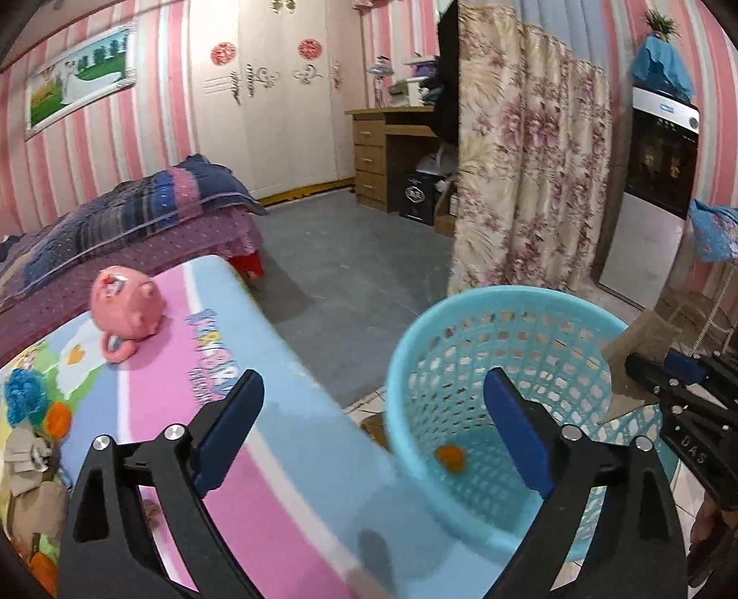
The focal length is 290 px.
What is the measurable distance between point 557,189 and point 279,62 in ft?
7.547

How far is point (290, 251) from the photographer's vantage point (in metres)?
1.540

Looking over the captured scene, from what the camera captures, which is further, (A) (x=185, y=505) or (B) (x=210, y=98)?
(B) (x=210, y=98)

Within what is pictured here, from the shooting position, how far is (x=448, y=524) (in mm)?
113

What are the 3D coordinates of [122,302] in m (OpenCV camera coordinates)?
(-0.242, 0.004, 0.212)

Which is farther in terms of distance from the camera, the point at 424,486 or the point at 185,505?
the point at 424,486

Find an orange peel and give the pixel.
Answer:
[450, 458]

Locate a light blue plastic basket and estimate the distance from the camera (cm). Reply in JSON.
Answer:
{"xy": [494, 304], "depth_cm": 27.2}

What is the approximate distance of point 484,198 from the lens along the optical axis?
0.602 metres

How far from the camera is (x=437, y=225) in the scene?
165.4cm

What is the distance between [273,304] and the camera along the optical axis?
3.749 ft

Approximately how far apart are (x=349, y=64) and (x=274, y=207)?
152.2 cm

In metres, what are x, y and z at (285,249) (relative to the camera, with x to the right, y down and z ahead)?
(-0.462, -0.276, 1.567)

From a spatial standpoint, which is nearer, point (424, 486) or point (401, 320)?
point (424, 486)

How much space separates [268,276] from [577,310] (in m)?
1.285

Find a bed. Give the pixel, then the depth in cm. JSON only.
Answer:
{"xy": [125, 219], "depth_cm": 71.0}

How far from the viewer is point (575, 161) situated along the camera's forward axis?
0.715 metres

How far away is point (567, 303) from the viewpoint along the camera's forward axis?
0.811 feet

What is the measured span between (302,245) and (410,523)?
1585mm

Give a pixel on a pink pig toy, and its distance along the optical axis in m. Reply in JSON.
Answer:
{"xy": [122, 304], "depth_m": 0.212}

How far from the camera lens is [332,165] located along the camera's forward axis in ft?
8.084
